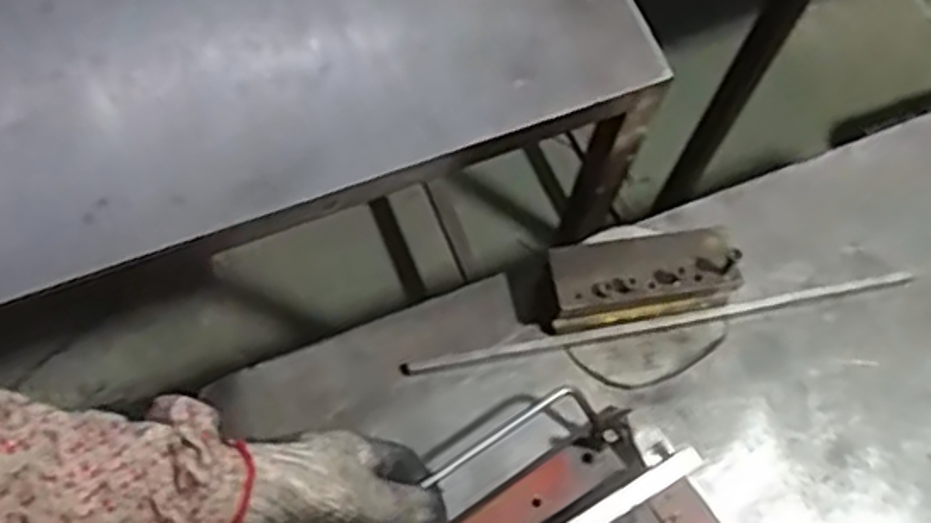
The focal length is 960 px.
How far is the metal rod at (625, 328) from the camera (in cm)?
64.3
